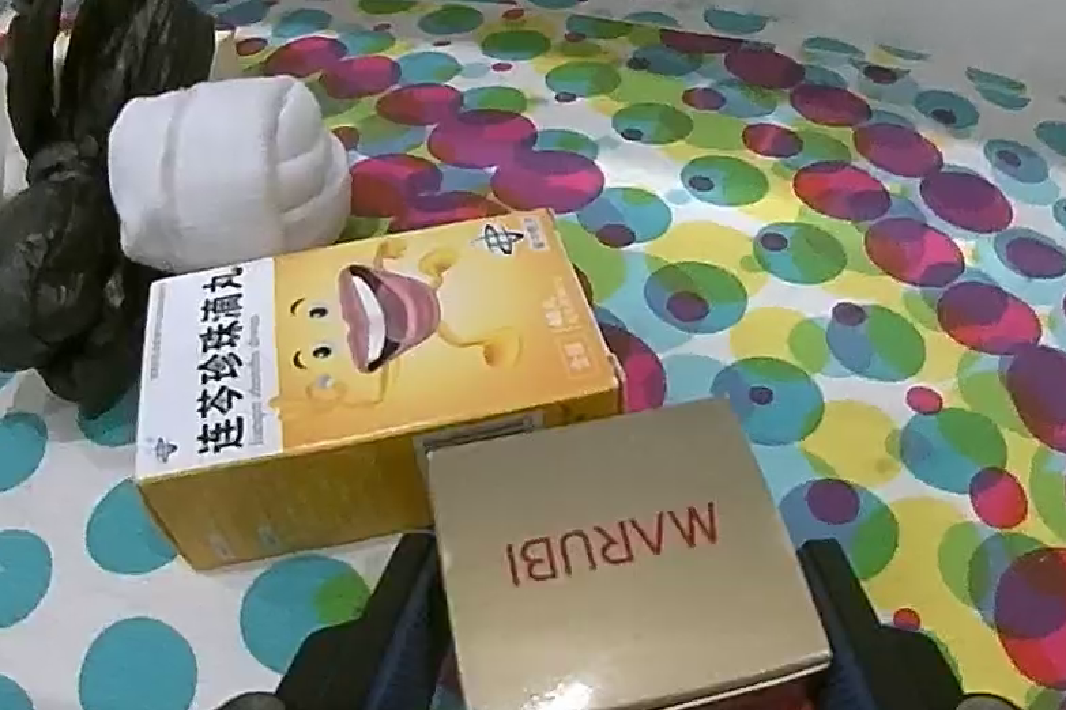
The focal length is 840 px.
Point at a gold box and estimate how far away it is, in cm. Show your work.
Position in the image: (624, 589)
Edges: (451, 631), (801, 573)
Size in the image = √((801 − 451)² + (631 − 573)²) = 355 px
True size ≈ 4.3 cm
Depth = focal length × true size / size in the image = 840 × 4.3 / 355 = 10.2 cm
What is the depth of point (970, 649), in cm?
13.7
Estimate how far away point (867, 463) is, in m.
0.167
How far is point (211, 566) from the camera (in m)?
0.140
